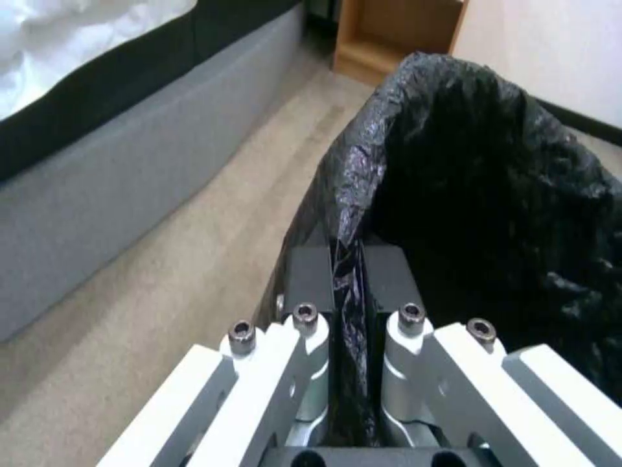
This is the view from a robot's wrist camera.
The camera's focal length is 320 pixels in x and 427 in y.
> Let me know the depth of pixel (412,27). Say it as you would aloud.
One hundred thirty-two centimetres.
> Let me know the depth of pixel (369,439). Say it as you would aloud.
Ten centimetres.
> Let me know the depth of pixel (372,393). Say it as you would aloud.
Ten centimetres.
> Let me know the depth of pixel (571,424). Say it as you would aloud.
Six centimetres.
